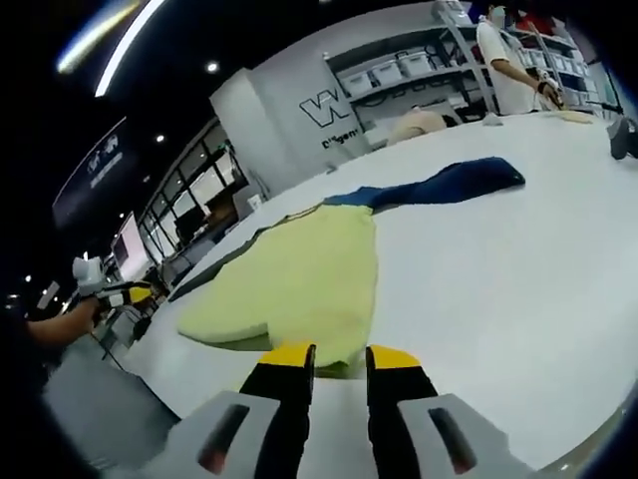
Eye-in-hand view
the blue sleeve at x=449, y=183 distance to camera (mm) = 238
the point at x=468, y=99 vs the point at x=483, y=257 depth delta (mm) = 1457
depth at the point at x=174, y=364 (mm) = 215
the point at x=245, y=107 / the blue sleeve at x=449, y=183 distance (mm) = 2886
the point at x=245, y=107 distance from viewpoint (mm) = 2121
point-to-point distance the point at x=406, y=177–the point at x=468, y=99 (mm) = 2474
farther of the point at x=406, y=177 and the point at x=329, y=97 = point at x=329, y=97
